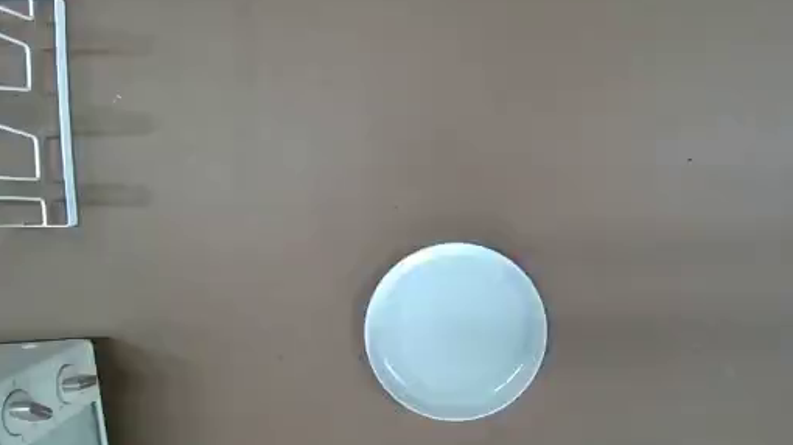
- true width of the plate at [457, 330]: 18.5 centimeters
- measured depth of the plate at [457, 330]: 62.2 centimeters
